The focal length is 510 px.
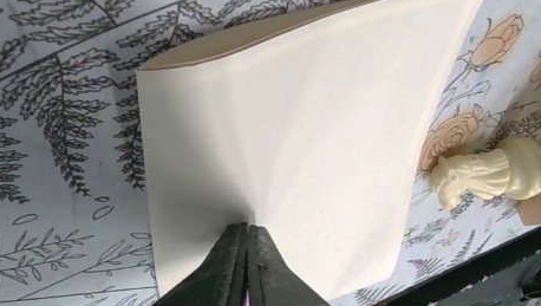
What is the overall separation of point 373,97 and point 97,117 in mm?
74

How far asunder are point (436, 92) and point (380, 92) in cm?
2.4

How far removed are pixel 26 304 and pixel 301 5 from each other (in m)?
0.097

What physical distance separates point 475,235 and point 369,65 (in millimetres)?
178

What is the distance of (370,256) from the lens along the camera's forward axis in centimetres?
20.8

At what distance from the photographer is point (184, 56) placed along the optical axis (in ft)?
0.316

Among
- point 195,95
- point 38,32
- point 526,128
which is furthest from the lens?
point 526,128

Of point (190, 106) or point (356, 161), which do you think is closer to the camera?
point (190, 106)

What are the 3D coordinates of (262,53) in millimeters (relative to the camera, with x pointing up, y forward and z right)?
(20, 106, -2)

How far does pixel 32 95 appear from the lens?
0.088 meters

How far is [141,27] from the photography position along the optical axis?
9.0 cm

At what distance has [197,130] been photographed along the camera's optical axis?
0.110m

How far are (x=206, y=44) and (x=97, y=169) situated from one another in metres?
0.035

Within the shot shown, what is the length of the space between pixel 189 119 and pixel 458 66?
0.284 feet

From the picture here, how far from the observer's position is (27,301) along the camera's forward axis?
123mm

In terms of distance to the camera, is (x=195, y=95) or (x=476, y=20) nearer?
(x=195, y=95)

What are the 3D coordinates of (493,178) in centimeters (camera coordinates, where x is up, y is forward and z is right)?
(-1.0, 18.8, 8.2)

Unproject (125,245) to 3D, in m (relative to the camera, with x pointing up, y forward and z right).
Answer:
(-0.024, 0.128, -0.037)

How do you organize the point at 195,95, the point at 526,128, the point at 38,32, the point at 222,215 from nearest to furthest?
the point at 38,32 < the point at 195,95 < the point at 222,215 < the point at 526,128

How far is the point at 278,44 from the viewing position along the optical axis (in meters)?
0.106

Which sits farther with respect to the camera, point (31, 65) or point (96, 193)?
point (96, 193)

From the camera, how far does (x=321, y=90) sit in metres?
0.126

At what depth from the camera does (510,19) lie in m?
0.149
